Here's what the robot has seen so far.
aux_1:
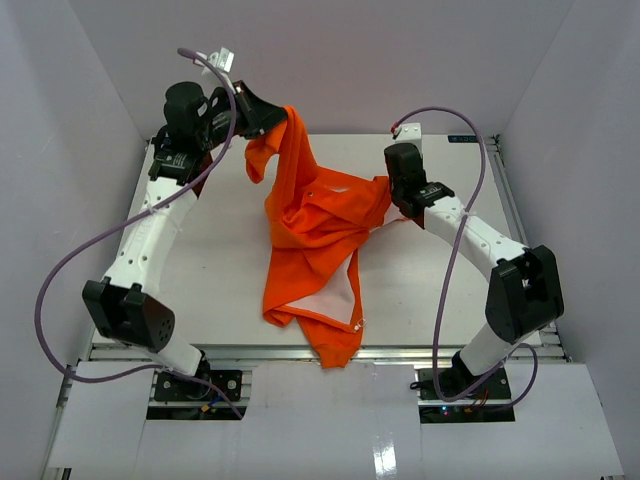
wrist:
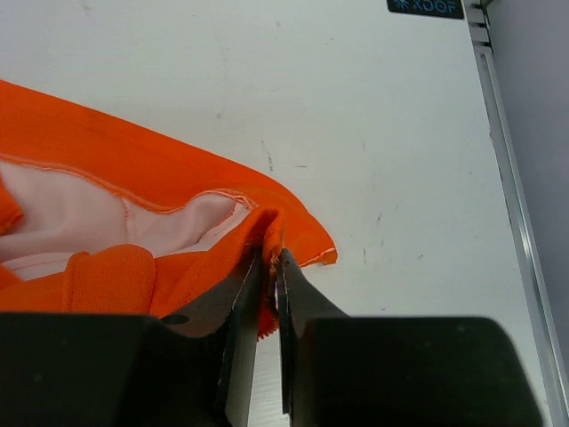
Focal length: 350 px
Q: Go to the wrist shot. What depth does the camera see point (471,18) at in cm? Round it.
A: 47 cm.
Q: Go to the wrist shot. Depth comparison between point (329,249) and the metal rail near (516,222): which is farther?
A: The metal rail near (516,222).
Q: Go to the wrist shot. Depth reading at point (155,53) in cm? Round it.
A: 35 cm.
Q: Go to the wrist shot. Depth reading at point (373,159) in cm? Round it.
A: 38 cm.
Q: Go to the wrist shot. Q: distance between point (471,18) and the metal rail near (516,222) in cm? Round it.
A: 29 cm.
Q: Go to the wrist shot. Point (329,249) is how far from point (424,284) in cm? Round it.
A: 11 cm.
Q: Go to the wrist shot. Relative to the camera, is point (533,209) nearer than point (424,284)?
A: Nope.
